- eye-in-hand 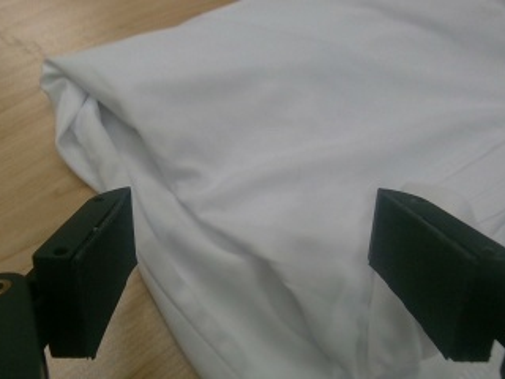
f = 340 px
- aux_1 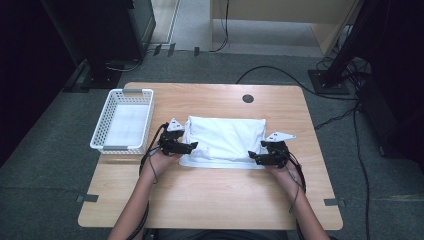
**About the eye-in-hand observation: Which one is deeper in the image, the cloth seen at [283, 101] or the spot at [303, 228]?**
the cloth seen at [283, 101]

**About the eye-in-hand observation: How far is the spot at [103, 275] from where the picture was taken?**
It's about 2.8 in away.

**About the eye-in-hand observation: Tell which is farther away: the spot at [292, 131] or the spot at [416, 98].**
The spot at [416, 98], I'd say.

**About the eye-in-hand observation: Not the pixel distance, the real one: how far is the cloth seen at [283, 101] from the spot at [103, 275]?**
Approximately 4.7 in.

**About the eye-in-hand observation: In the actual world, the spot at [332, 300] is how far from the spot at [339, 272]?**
0.4 in

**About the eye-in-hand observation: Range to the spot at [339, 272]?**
About 4.3 in.

